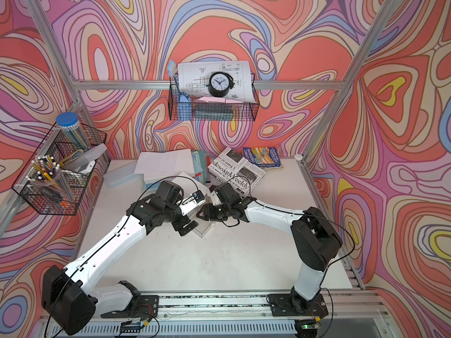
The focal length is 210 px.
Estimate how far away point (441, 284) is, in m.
0.56
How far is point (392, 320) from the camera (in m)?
0.72
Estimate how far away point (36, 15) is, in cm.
70.3
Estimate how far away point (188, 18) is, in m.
0.76
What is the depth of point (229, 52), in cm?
84.5
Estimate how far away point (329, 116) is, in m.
1.03
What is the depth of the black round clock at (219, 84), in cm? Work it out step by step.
Actual size ≈ 9.0 cm
Edge pixels: (209, 79), (229, 89)
Apparent size = sqrt((229 - 209)^2 + (89 - 79)^2) = 22 px
Distance from the camera = focal length * actual size / apparent size = 210 * 9.0 / 22 = 85.9 cm
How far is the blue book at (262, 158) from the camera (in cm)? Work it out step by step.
Actual size ≈ 18.2 cm
Edge pixels: (246, 158), (279, 157)
Apparent size = sqrt((279 - 246)^2 + (158 - 157)^2) = 33 px
Distance from the camera = focal length * actual size / apparent size = 210 * 18.2 / 33 = 115.8 cm
